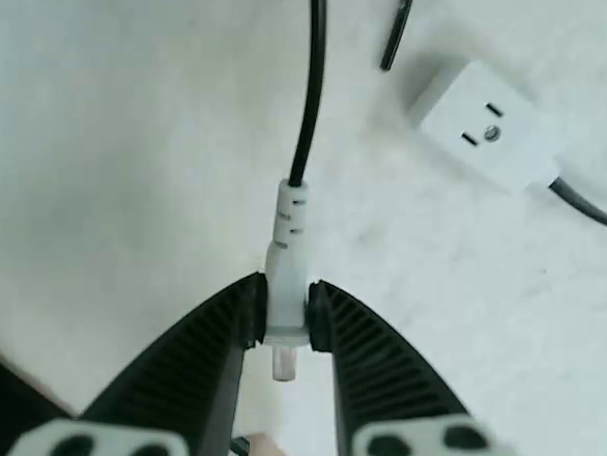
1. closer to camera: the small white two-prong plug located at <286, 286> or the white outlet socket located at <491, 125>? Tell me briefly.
That's the small white two-prong plug.
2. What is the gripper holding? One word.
Plug
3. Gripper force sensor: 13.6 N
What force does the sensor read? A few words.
13.6 N
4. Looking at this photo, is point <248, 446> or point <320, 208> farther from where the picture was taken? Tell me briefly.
Point <248, 446> is more distant.
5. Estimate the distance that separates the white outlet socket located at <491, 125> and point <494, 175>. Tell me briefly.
Close to 0.018m.
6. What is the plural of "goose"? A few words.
The plural is "geese"
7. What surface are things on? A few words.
A plain whitish surface
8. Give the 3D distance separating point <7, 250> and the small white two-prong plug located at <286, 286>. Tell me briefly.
roughly 0.137m
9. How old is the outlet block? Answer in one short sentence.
The photo can't show how old it is.
